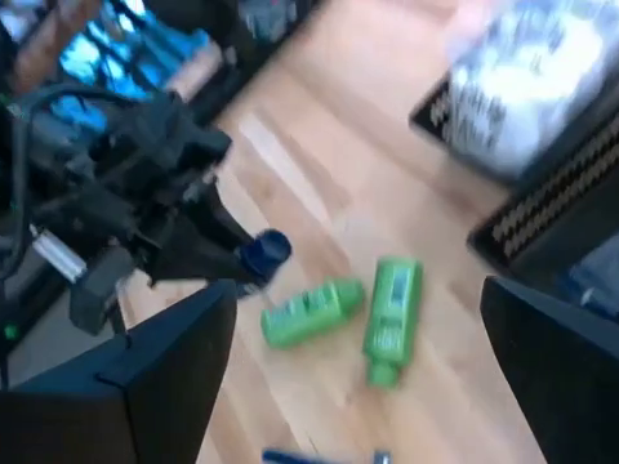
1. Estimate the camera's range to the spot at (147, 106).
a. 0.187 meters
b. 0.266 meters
b
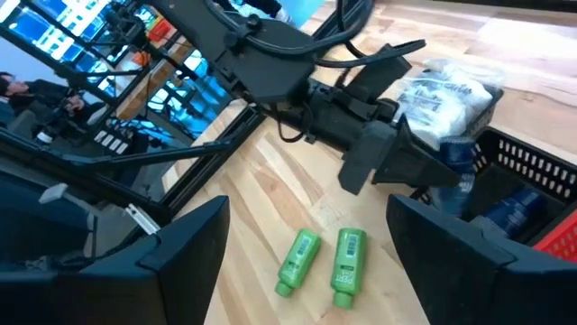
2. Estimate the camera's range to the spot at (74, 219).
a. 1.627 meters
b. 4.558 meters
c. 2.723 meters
c
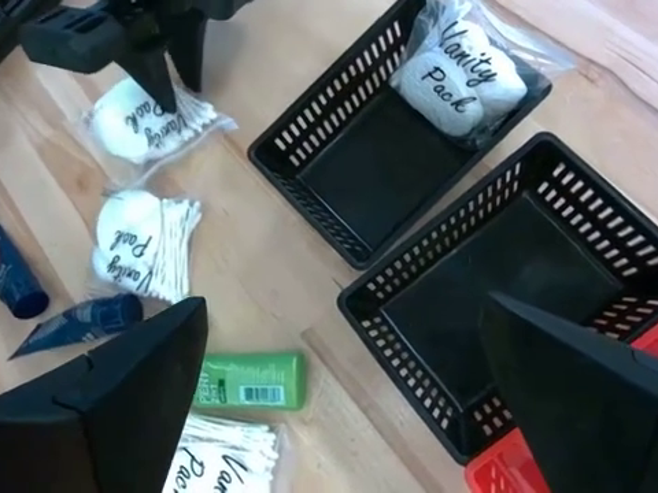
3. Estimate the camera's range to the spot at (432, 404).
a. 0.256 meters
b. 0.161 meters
a
